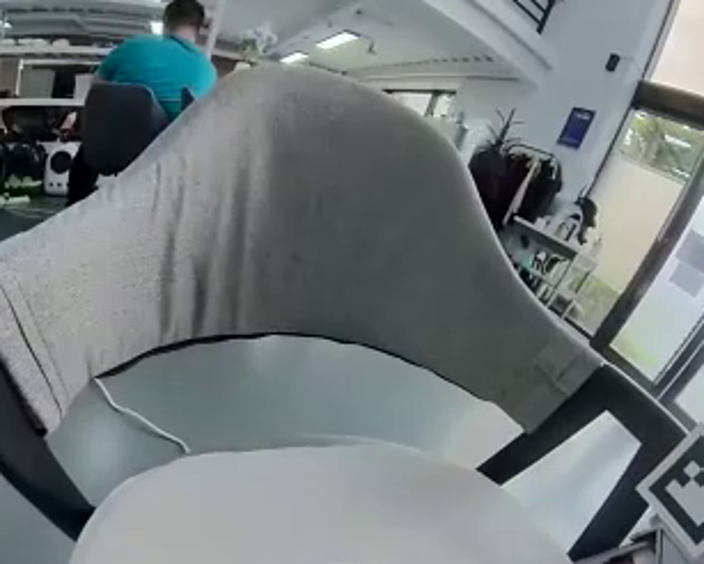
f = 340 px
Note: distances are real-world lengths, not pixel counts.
spatial distance point (x=413, y=221) to point (x=333, y=411):
847 mm
deeper object, point (x=333, y=411) vs point (x=404, y=241):
point (x=333, y=411)
distance camera to point (x=340, y=152):
350 mm
